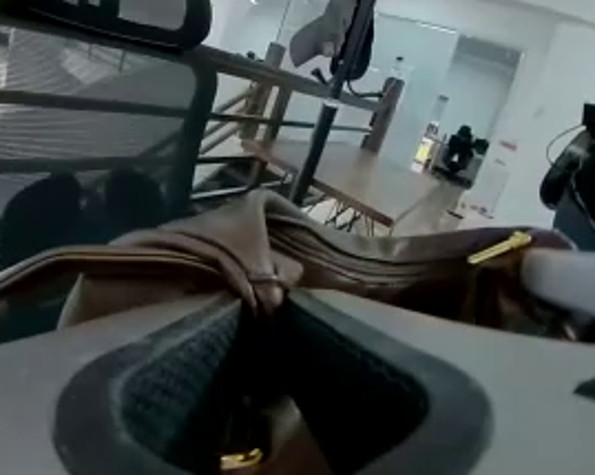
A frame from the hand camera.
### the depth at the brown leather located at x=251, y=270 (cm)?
11.0

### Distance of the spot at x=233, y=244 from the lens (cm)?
11.4

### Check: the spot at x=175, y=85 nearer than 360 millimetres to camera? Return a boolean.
false

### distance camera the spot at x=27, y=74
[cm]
32.7

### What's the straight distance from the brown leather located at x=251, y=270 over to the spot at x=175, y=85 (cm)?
56.6

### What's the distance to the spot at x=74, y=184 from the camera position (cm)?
44.8

